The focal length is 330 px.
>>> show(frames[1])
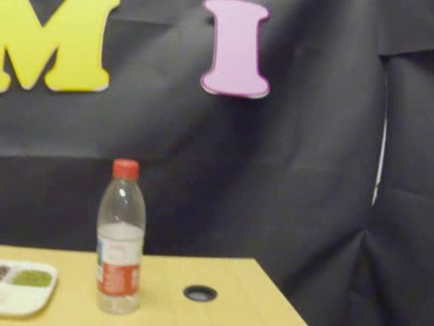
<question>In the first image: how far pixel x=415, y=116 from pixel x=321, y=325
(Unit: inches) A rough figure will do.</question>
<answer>~28 inches</answer>
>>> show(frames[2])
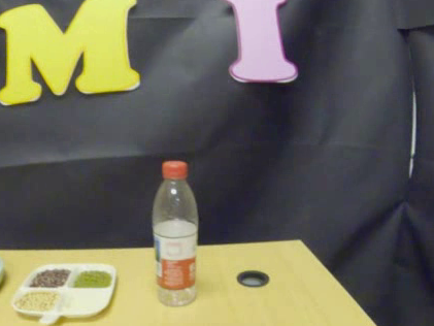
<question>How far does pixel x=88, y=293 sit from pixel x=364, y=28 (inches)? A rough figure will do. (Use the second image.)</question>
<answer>~37 inches</answer>
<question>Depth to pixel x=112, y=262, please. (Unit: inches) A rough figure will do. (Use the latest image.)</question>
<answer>~23 inches</answer>
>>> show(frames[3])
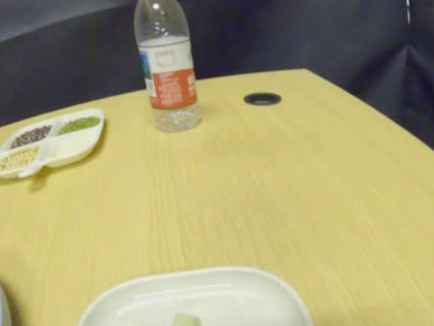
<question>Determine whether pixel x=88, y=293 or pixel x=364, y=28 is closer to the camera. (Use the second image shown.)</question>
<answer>pixel x=88, y=293</answer>
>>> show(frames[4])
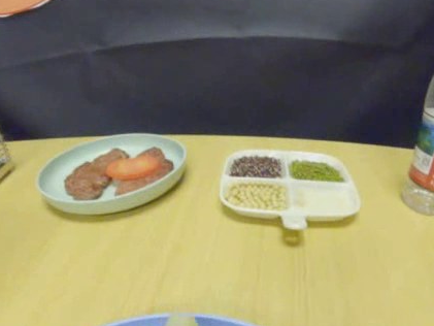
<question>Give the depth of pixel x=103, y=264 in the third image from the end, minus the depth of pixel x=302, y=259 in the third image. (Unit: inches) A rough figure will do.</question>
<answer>13 inches</answer>
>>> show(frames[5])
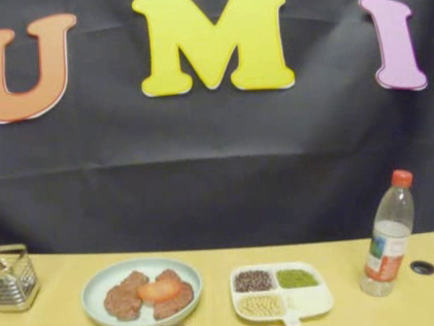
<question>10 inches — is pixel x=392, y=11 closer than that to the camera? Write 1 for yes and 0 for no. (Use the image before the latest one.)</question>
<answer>0</answer>
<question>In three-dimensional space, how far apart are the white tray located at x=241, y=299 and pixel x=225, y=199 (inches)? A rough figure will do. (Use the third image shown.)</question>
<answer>~5 inches</answer>
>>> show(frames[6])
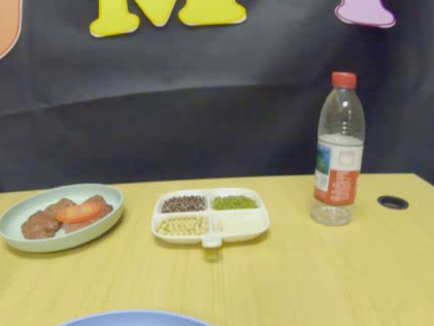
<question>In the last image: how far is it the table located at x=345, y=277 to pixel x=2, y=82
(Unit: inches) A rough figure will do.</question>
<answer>~33 inches</answer>
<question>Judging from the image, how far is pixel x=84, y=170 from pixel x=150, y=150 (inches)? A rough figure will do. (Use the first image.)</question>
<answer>~6 inches</answer>
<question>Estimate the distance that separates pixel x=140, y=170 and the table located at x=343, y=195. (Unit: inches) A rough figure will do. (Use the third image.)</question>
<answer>~8 inches</answer>
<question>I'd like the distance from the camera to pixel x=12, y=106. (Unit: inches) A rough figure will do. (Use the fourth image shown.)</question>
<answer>~27 inches</answer>
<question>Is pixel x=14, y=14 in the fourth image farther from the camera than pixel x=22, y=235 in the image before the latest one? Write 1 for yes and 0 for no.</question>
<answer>0</answer>
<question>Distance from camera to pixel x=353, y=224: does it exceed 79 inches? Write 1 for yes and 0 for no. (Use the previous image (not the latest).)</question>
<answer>0</answer>
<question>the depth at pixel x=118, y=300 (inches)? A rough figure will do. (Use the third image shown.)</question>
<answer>~8 inches</answer>
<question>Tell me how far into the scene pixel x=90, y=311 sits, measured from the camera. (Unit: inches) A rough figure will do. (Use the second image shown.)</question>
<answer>~16 inches</answer>
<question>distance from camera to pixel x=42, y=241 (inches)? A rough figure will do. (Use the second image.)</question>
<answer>~29 inches</answer>
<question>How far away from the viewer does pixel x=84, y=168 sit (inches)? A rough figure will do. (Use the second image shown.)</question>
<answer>~29 inches</answer>
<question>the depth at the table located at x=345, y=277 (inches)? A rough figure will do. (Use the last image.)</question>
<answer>~13 inches</answer>
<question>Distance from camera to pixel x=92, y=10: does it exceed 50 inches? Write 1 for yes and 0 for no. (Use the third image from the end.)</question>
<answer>0</answer>
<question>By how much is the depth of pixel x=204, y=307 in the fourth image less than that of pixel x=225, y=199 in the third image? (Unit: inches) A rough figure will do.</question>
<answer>3 inches</answer>
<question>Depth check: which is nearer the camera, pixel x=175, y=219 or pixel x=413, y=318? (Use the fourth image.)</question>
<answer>pixel x=413, y=318</answer>
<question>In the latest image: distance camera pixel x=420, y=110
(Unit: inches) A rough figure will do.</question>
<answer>~29 inches</answer>
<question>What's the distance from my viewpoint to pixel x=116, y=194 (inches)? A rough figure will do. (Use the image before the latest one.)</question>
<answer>~30 inches</answer>
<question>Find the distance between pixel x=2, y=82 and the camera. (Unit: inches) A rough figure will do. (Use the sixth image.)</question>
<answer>~26 inches</answer>
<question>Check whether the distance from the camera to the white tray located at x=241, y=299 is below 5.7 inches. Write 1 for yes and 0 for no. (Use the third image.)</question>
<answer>0</answer>
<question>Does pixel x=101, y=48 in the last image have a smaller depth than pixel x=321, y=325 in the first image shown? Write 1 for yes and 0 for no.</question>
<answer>1</answer>
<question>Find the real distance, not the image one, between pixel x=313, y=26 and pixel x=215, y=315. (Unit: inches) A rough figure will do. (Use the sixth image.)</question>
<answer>~29 inches</answer>
